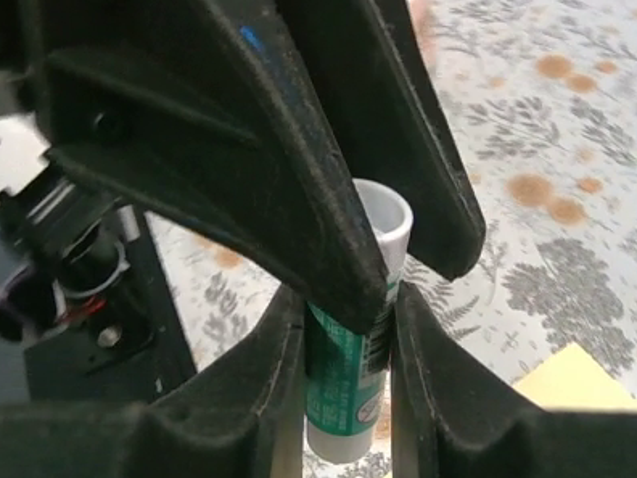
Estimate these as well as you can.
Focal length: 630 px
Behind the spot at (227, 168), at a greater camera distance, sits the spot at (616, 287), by 38.5 cm.
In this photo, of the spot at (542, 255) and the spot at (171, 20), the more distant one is the spot at (542, 255).
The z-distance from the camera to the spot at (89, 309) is 58.1 cm.
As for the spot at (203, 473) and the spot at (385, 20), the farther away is the spot at (385, 20).
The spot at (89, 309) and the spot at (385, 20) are 52.2 cm apart.
